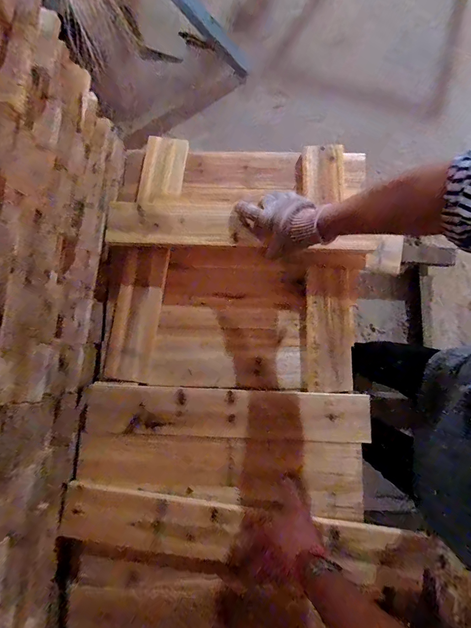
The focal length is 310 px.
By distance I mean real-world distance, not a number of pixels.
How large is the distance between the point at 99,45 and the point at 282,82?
2.679ft

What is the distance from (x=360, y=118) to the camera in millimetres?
1641

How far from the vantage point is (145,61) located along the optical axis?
3.912ft

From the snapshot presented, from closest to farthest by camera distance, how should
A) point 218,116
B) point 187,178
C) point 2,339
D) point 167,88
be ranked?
point 2,339, point 187,178, point 167,88, point 218,116

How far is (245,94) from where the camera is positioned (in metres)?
1.415

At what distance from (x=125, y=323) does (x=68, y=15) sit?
1.154 m

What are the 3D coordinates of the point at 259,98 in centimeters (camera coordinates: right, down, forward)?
(11.3, -101.3, 145.8)

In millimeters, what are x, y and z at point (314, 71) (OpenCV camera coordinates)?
(388, -1190, 1522)

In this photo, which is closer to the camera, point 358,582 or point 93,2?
point 358,582

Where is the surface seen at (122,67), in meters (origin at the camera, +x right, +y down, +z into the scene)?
(-0.426, -0.933, 1.170)

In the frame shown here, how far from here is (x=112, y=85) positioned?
118.3 cm

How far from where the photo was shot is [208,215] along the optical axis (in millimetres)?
605

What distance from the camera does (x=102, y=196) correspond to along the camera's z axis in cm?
56.8

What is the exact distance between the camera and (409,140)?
168.5 centimetres

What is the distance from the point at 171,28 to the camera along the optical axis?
140.4cm

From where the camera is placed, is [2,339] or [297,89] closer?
[2,339]

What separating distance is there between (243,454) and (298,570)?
19.6 cm

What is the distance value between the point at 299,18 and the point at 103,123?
1.460 metres

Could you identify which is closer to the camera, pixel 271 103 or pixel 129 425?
pixel 129 425

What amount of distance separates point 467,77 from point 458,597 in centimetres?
216.7

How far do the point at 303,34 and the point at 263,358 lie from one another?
65.40 inches

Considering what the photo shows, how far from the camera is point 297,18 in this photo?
4.733 ft

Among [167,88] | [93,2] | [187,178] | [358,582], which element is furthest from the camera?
[167,88]
